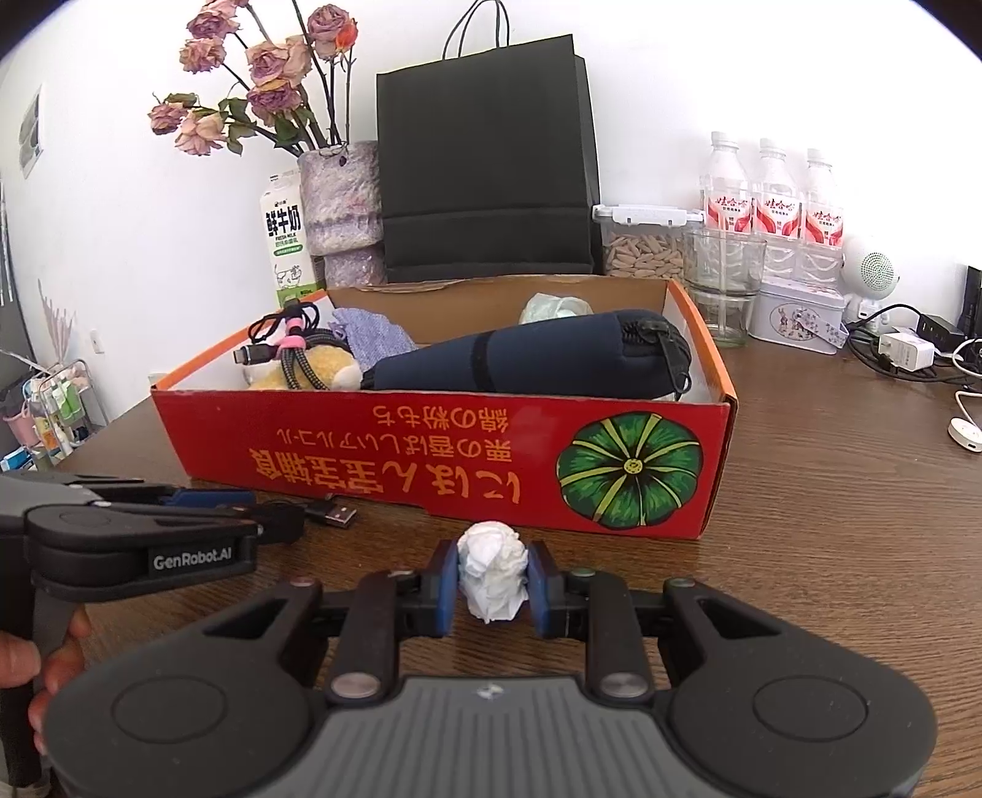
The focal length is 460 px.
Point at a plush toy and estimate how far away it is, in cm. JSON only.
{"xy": [332, 364], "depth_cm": 27.2}
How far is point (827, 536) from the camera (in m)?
0.181
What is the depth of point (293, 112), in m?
0.424
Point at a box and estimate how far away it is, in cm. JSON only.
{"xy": [782, 298], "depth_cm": 38.1}
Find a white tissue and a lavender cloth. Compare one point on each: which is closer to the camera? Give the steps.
White tissue: pixel (492, 552), depth ~ 13.4 cm
Lavender cloth: pixel (373, 336), depth ~ 32.9 cm
Compare the depths: 13.4 < 32.9
Answer: white tissue
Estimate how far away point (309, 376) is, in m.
0.258
